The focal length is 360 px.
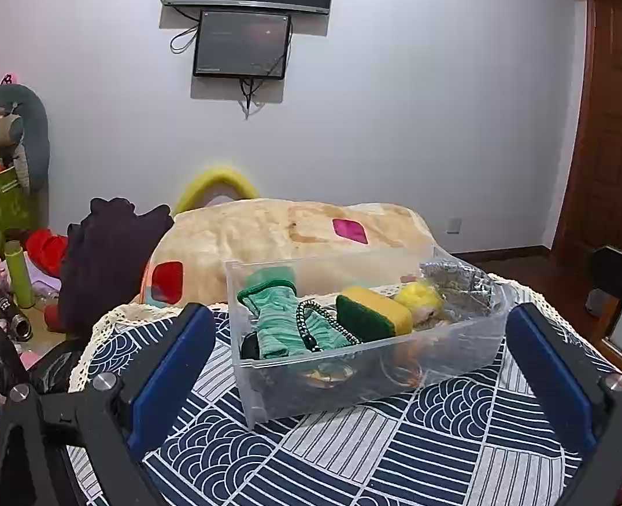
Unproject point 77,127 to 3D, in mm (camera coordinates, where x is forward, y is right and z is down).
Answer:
(1328, -1122, -528)

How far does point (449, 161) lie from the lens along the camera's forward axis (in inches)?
70.09

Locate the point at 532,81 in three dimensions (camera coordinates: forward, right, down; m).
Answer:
(1.668, 1.333, -1.019)

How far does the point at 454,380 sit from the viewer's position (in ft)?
1.018

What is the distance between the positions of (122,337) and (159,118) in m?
1.342

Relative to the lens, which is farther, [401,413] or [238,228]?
[238,228]

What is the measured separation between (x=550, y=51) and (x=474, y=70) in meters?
0.686

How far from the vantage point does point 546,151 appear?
1.898 m

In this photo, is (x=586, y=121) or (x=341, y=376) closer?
(x=341, y=376)

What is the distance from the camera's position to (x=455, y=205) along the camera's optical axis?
1.909 meters

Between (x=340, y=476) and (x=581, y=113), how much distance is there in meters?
2.532

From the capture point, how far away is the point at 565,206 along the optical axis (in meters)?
1.980

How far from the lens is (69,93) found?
1.251 metres

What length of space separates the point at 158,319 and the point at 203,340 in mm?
331

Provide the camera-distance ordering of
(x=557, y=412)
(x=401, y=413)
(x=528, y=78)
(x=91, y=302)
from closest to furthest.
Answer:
(x=557, y=412), (x=401, y=413), (x=91, y=302), (x=528, y=78)

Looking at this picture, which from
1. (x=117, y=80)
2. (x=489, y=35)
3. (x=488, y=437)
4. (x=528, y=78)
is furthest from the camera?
(x=528, y=78)

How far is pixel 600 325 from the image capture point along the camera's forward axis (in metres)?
1.166

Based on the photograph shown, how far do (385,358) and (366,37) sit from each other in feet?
5.215

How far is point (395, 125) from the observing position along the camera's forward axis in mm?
1639

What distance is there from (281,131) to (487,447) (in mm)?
1523

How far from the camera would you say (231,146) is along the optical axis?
1536mm

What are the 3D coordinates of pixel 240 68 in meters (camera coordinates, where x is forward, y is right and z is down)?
(1.325, -0.319, -0.752)

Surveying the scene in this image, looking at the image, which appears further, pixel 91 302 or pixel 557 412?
pixel 91 302
